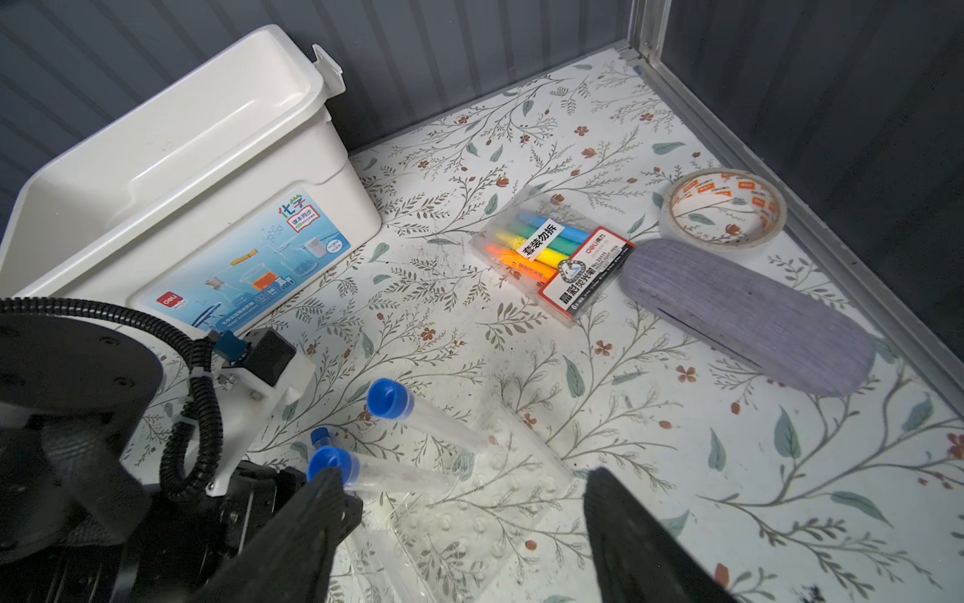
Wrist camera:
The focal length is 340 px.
Operator: Is the right half of the image free of the tape roll?
[A] yes
[B] no
Robot: [B]
Operator: Suppose the photo fades out column by column, beginning on the right. Is the tape roll gone before the middle of the picture?
[A] yes
[B] no
Robot: [A]
Operator: Would the right arm have the shorter reach to the white bin at pixel column 212, row 191, if arms stood at the photo's left and right edges?
[A] yes
[B] no
Robot: [B]
Operator: Would `dist(the blue cap at pixel column 389, row 398) > dist(the tape roll)` evaluate to true, with dist measured from the camera?
[A] yes
[B] no
Robot: [B]
Operator: Is the white bin at pixel column 212, row 191 closer to the image's right edge than to its left edge?
[A] yes
[B] no
Robot: [B]
Operator: Cropping slivers off the image's lower edge, which object is lost sooner, the blue cap at pixel column 389, row 398 or the tape roll?
[A] the tape roll
[B] the blue cap
Robot: [B]
